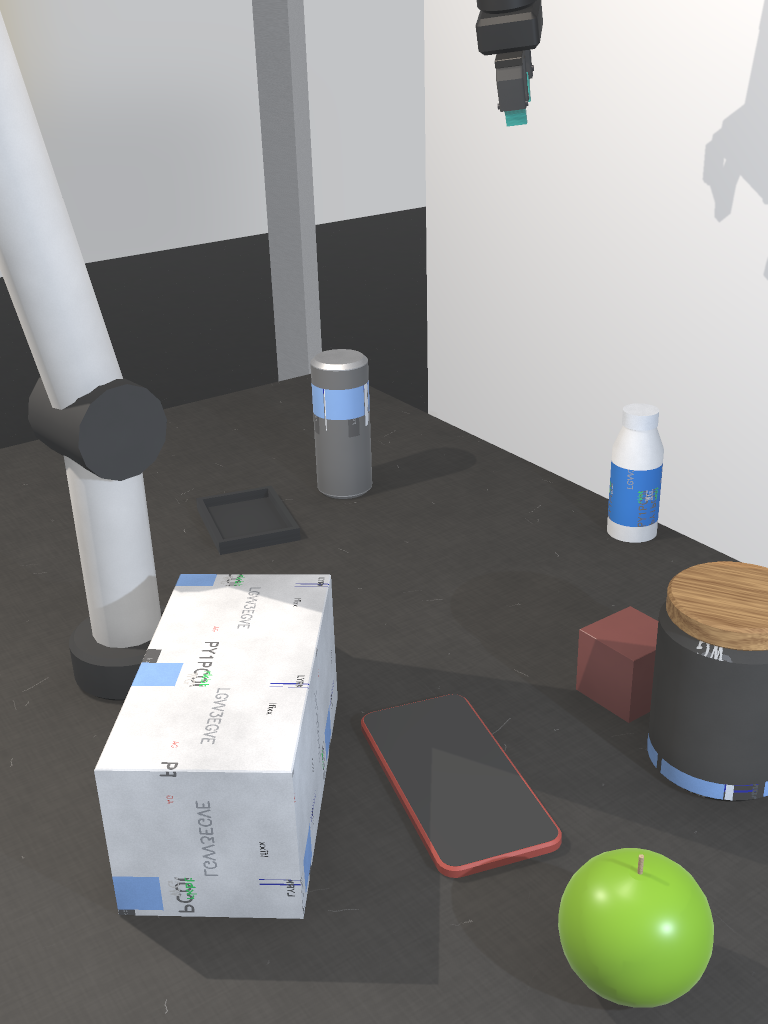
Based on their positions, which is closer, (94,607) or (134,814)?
(134,814)

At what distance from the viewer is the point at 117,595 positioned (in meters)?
0.780

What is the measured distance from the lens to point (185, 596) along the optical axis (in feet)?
2.401

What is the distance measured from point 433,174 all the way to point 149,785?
40.22 inches

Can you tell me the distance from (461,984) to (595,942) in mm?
81

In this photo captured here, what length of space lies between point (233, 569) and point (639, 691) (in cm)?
37.2

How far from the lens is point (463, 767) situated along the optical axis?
713 mm

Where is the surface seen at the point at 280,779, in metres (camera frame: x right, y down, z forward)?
(-0.052, 0.134, 0.574)

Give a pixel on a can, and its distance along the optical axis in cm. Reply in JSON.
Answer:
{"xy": [342, 423], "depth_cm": 105.3}

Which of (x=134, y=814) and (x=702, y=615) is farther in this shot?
(x=702, y=615)

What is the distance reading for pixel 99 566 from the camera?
772 mm

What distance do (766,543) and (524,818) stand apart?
0.571 m

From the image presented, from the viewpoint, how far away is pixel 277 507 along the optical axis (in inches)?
41.80

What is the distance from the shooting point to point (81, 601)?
36.55 inches

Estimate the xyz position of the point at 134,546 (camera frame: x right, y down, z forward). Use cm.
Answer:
(-16.8, 2.3, 77.2)

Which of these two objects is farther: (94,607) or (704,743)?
(94,607)

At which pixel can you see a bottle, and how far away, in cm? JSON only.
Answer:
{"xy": [636, 476], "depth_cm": 96.7}

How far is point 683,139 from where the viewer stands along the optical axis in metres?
1.085

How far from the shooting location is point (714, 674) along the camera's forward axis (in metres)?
0.650
